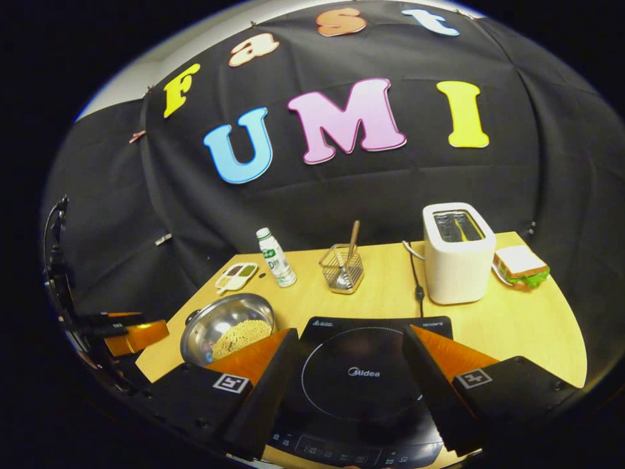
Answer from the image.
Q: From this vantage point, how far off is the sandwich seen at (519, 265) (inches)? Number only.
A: 10.9
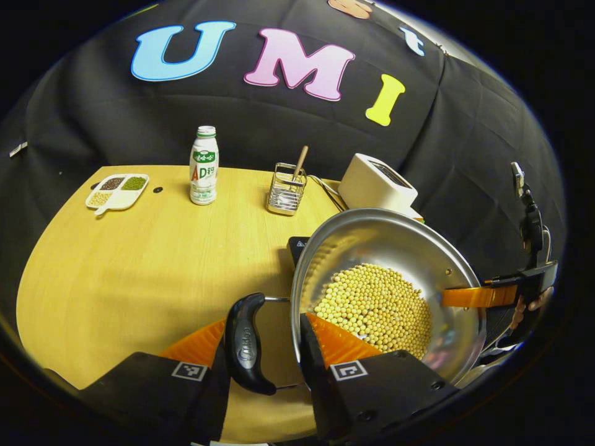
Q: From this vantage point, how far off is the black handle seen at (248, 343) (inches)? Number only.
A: 3.7
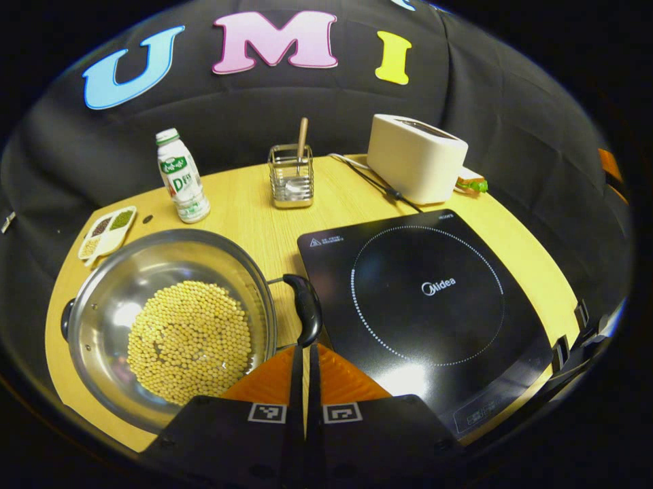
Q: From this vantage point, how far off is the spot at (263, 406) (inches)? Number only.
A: 2.4
